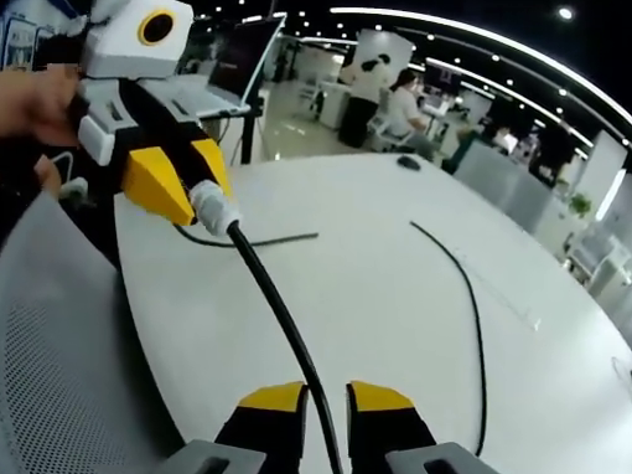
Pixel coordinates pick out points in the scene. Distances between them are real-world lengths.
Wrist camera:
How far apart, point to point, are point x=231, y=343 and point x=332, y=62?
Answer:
Roughly 5843 mm
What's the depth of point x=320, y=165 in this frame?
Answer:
Roughly 730 mm
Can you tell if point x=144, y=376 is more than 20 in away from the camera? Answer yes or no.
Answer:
No
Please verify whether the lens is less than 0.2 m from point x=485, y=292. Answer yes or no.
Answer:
No
